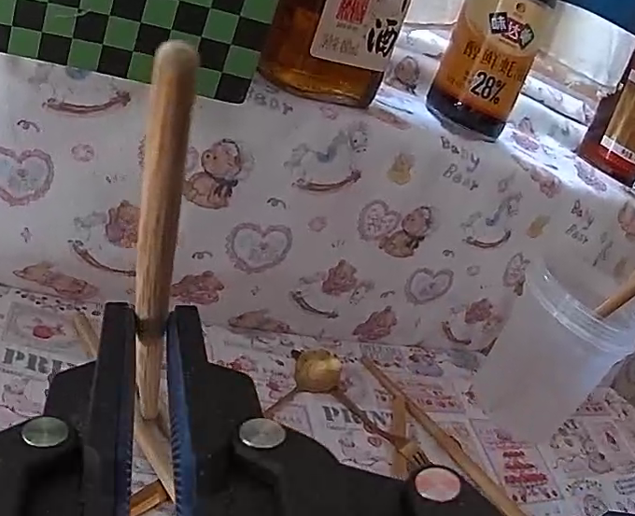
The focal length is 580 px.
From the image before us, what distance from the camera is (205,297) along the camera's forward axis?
12.86 inches

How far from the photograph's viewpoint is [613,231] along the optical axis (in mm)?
427

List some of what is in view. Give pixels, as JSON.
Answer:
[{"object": "wooden chopstick", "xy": [162, 202]}]

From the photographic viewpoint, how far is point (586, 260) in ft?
1.392

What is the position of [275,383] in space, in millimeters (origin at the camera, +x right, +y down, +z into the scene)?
(-22, 73, 329)

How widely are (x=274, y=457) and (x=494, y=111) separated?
336 mm

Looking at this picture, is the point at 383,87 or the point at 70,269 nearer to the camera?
the point at 70,269

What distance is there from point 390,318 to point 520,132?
0.609 feet

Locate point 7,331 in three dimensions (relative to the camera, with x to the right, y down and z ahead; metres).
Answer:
(-0.158, 0.043, 0.267)

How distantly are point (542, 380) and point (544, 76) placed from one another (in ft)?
0.969

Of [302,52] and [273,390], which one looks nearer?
[302,52]

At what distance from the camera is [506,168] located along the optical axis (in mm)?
354

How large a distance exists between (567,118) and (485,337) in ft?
0.729

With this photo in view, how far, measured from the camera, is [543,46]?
0.351 metres

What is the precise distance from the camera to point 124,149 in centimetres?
26.2

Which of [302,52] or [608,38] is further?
[608,38]

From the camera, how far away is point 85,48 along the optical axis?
0.698 ft

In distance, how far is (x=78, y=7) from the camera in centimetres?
20.1
